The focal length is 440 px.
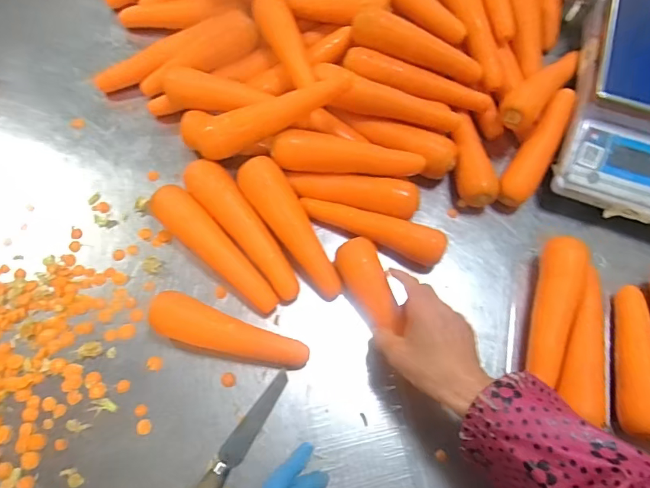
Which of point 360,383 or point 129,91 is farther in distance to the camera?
point 129,91

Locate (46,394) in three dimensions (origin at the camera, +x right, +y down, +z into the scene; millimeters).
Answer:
(-303, 164, 455)

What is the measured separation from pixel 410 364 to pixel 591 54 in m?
0.492

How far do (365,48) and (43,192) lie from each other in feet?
1.495

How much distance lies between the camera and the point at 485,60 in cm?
63.1

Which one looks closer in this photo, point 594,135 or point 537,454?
point 537,454

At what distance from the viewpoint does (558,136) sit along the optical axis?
592 millimetres

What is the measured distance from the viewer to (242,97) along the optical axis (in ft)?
1.942

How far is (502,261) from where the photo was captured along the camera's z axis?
563 millimetres

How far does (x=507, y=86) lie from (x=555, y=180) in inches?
5.88

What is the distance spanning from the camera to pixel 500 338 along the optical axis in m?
0.517

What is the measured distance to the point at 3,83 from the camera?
631mm

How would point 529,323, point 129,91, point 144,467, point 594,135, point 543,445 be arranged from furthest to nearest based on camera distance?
point 129,91 → point 594,135 → point 529,323 → point 144,467 → point 543,445

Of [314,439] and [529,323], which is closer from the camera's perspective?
[314,439]

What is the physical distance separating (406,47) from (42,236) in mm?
525

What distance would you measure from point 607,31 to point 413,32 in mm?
249

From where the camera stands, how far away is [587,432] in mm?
336

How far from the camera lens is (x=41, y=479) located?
0.426 metres

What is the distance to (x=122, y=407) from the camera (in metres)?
0.453

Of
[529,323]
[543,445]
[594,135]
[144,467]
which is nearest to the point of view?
[543,445]

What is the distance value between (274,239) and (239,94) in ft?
0.701

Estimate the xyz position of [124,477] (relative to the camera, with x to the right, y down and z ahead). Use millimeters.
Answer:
(-206, 240, 428)

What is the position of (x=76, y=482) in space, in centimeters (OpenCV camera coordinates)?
(-25.6, 24.6, 42.6)
